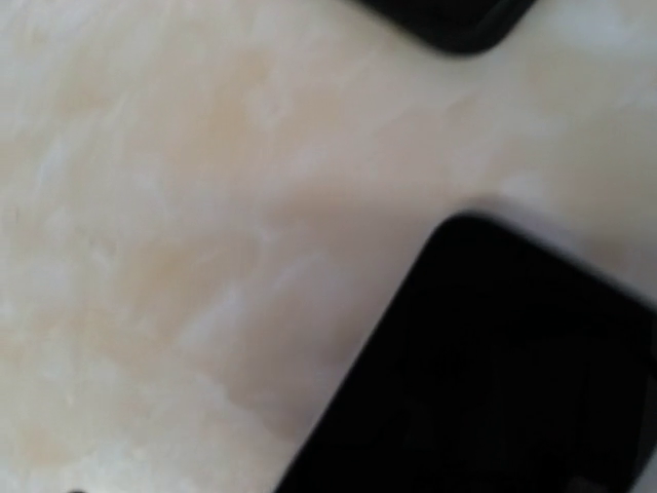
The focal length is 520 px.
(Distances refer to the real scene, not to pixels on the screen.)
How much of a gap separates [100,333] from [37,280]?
0.104 feet

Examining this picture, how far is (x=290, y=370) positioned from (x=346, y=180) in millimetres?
51

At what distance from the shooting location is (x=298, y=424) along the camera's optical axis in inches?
5.11

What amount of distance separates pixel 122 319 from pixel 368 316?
2.85 inches

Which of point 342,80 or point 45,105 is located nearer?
point 342,80

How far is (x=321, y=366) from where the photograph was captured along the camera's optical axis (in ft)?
0.429

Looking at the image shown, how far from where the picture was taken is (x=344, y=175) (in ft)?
0.450

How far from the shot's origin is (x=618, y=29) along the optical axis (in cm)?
12.4

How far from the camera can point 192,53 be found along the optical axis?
156 millimetres

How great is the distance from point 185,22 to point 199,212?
65 millimetres

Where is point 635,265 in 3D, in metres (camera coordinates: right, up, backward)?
(0.075, -0.004, -0.115)

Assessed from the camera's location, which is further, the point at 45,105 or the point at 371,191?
the point at 45,105

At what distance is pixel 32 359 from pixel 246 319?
7.7 centimetres

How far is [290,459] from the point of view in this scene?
129 millimetres

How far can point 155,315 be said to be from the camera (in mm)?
145

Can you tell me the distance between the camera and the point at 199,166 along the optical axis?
0.149m

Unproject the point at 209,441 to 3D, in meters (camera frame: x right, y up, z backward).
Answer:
(-0.031, -0.052, -0.135)

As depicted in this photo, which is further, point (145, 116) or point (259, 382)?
point (145, 116)

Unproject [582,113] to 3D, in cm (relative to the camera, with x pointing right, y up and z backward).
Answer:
(6.6, 3.4, -12.4)

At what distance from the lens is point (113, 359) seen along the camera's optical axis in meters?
0.146

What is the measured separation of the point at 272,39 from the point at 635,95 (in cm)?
10.3
